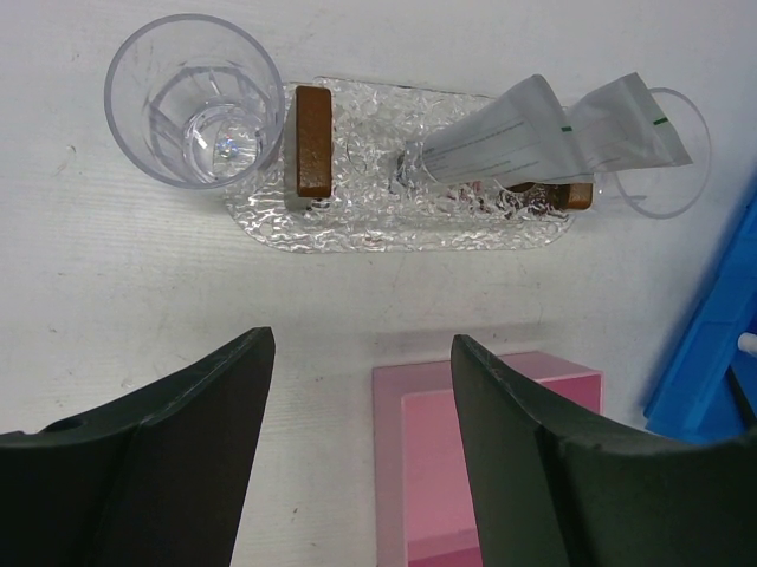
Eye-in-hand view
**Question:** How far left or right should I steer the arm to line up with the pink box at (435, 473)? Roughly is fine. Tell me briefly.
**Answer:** 52 mm to the right or so.

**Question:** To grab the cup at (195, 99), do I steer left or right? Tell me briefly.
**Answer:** Left, no doubt.

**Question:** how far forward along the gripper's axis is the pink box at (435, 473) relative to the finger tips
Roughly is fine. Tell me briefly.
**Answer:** 39 mm in the pointing direction.

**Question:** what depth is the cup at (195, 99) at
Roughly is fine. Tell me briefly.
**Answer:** Close to 296 mm.

